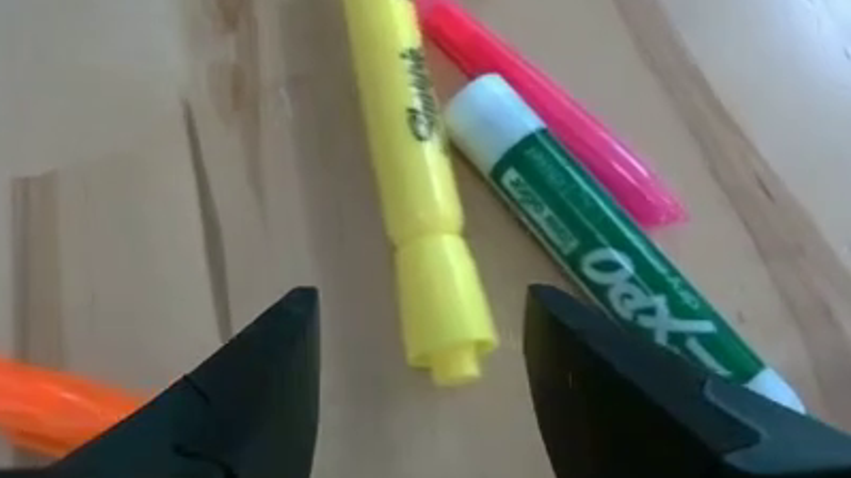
Input: Holding the camera still, in which sideways direction must the orange marker @ (x=47, y=408) be moved to be centred in the image?
Output: right
Input: robot gripper, avoid the orange marker @ (x=47, y=408): which vertical image direction?
Output: up
